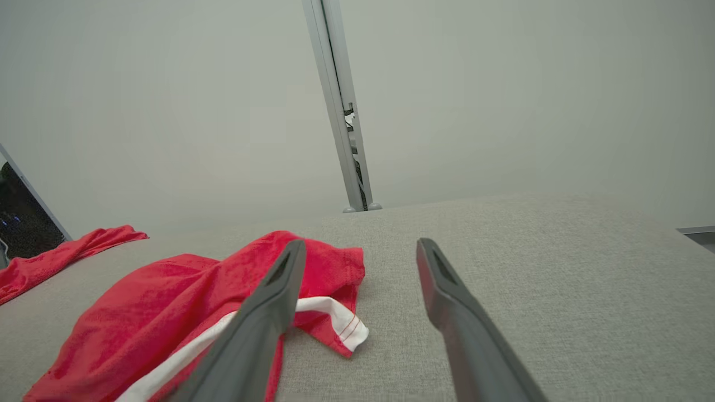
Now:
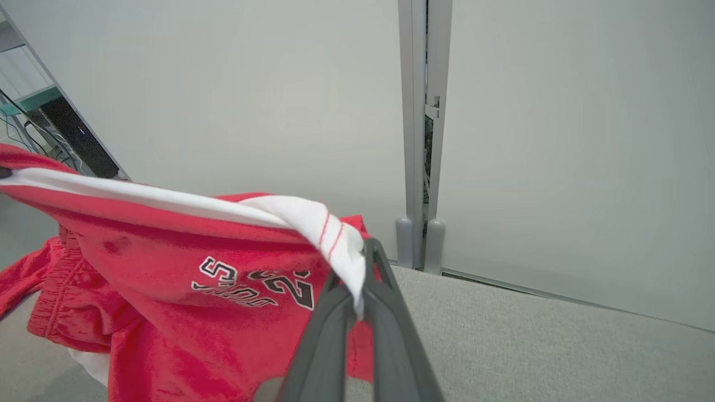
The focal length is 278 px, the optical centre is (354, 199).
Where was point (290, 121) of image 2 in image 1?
[243, 135]
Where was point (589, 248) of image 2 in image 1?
[484, 179]
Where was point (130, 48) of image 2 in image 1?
[93, 100]
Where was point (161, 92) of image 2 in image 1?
[120, 136]
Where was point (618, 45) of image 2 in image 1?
[442, 36]
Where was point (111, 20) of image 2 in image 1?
[77, 78]
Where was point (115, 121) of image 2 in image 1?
[64, 178]
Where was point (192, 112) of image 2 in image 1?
[151, 148]
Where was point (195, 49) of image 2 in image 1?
[157, 90]
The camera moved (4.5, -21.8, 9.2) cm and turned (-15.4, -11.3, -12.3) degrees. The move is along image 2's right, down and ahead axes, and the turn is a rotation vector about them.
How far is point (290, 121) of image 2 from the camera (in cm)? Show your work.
Same point in image 1: (243, 135)
Lens distortion: small
Corrected for the turn = (243, 135) rotated by (15.4, 11.3, 12.3) degrees = (319, 37)
Parallax in y = 37 − 121 = -84 px
Pixels from centre = 37 − 199 = -162 px
Depth = (focal length × move down − pixels from centre × move ahead) / parallax = (278 × (-21.8) − (-162) × 9.2) / (-84) = (-6060.4 − (-1490.4)) / (-84) = -4570 / (-84) = 54.4 cm
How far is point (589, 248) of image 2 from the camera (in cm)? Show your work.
Same point in image 1: (484, 179)
Lens distortion: small
Corrected for the turn = (484, 179) rotated by (15.4, 11.3, 12.3) degrees = (577, 134)
Parallax in y = 134 − 248 = -114 px
Pixels from centre = 134 − 199 = -65 px
Depth = (focal length × move down − pixels from centre × move ahead) / parallax = (278 × (-21.8) − (-65) × 9.2) / (-114) = (-6060.4 − (-598)) / (-114) = -5462.4 / (-114) = 47.9 cm
